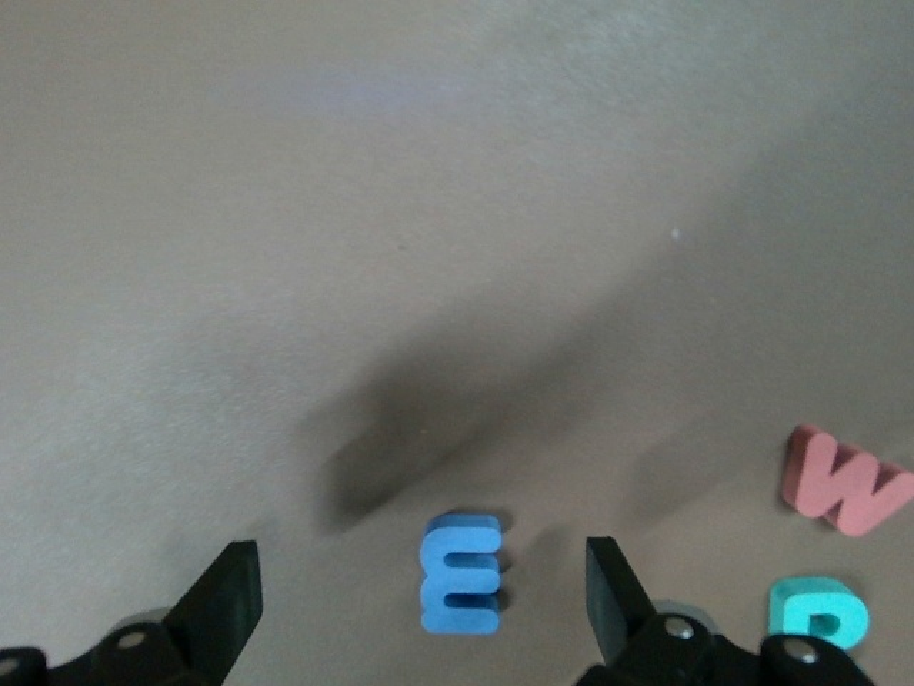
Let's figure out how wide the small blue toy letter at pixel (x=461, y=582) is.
Roughly 0.022 metres.
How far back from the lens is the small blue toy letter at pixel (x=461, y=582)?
Roughly 0.166 metres.
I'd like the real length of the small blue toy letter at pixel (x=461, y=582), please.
Roughly 0.037 metres.
